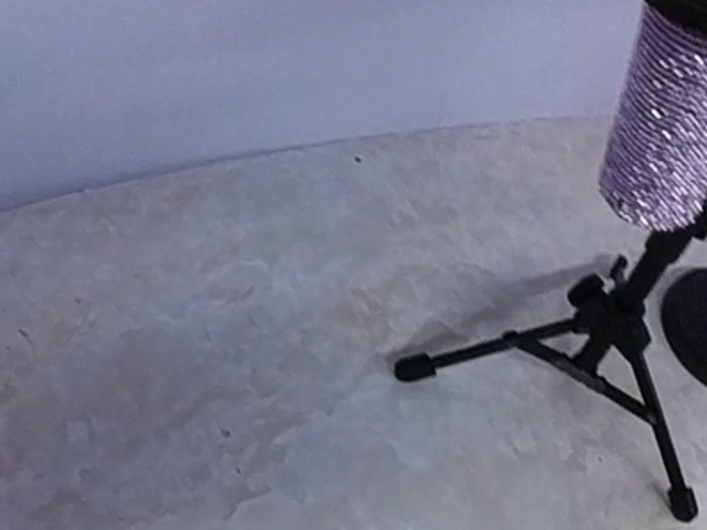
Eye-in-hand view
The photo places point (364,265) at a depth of 409 mm.
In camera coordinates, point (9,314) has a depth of 361 mm.
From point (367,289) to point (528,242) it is 126 mm.
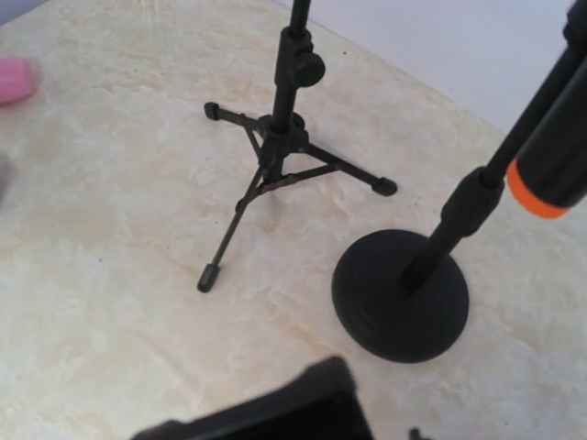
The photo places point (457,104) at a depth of 503 mm.
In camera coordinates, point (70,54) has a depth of 472 mm.
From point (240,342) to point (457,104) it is 360 mm.
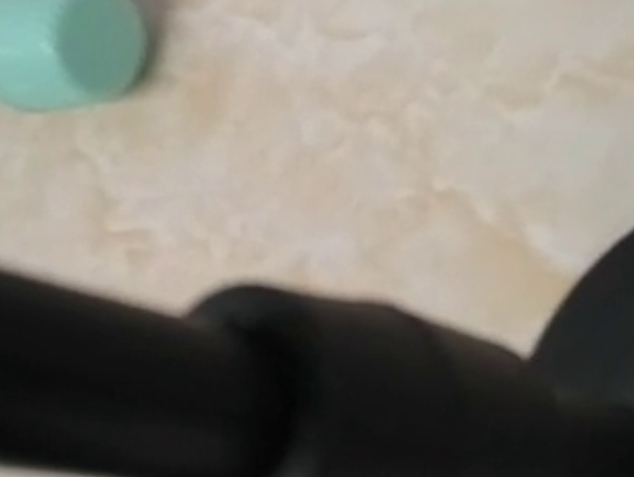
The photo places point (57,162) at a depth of 352 mm.
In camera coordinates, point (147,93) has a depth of 328 mm.
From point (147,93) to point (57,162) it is 46 mm.
